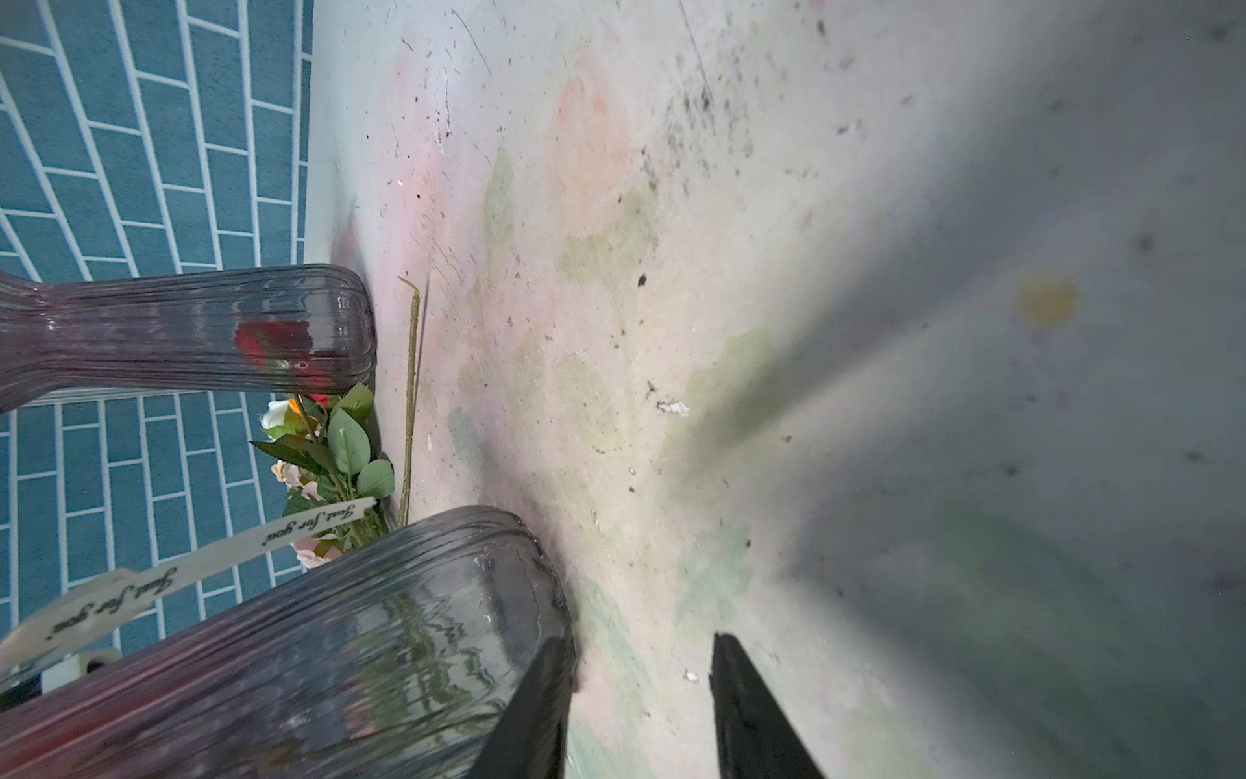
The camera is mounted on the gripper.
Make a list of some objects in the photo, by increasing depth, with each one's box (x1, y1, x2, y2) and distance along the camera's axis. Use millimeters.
- clear glass vase: [0, 265, 376, 413], 341 mm
- flower bouquet: [251, 384, 395, 568], 388 mm

